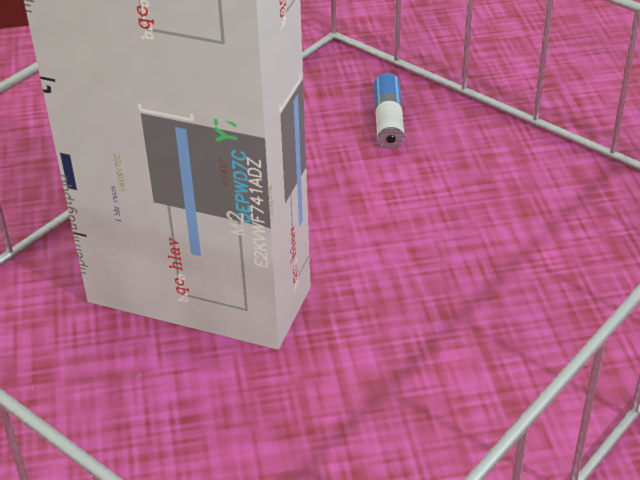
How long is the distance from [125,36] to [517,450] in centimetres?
20.3

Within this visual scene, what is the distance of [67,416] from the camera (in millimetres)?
501

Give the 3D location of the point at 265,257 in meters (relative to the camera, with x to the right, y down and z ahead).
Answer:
(-0.022, 0.007, 0.491)

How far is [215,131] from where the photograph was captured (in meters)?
0.46

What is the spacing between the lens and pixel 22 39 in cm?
71.9

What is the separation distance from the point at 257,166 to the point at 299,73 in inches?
1.66

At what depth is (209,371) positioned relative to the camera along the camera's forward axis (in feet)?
1.70

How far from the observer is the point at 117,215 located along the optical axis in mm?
505

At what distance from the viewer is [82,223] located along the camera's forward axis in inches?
20.32

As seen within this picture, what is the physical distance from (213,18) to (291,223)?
0.11m

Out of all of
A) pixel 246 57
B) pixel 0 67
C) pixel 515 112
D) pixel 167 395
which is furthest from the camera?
pixel 0 67

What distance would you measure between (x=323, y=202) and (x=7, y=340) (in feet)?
0.55

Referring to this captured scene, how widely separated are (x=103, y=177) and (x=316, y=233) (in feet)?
0.42

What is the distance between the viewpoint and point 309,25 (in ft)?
2.38

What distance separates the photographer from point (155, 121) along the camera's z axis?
46.2 cm

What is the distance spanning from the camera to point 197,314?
20.84 inches

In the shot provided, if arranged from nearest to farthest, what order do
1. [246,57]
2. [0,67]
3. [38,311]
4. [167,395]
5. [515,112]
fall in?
[246,57] → [167,395] → [38,311] → [515,112] → [0,67]

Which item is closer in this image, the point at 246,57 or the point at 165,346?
the point at 246,57

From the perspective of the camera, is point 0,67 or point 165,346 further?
point 0,67

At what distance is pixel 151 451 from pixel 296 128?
0.14 meters

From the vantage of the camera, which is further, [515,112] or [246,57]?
[515,112]

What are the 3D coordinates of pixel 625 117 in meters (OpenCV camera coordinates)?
(0.165, -0.066, 0.649)

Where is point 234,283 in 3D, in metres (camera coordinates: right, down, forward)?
(-0.036, 0.018, 0.508)
